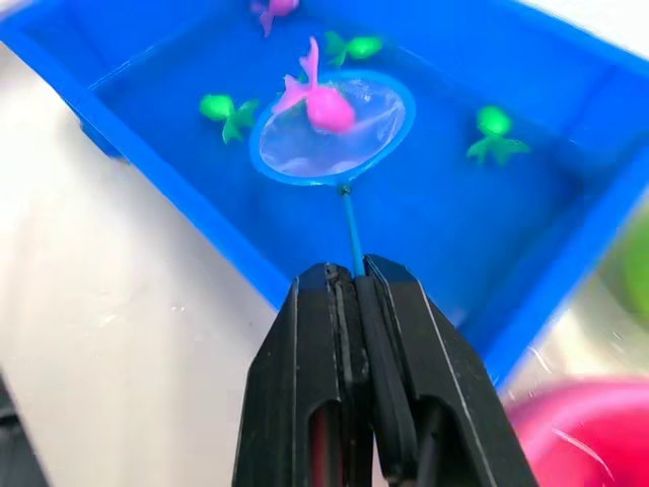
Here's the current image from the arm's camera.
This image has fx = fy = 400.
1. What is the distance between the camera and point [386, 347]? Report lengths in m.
around 0.06 m
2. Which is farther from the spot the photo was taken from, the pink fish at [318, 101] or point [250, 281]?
the pink fish at [318, 101]
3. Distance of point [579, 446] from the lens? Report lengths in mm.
around 166 mm
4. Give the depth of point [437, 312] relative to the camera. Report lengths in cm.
around 7 cm
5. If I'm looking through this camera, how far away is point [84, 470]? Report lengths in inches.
around 8 in
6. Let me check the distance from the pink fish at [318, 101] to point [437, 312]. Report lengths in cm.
around 15 cm
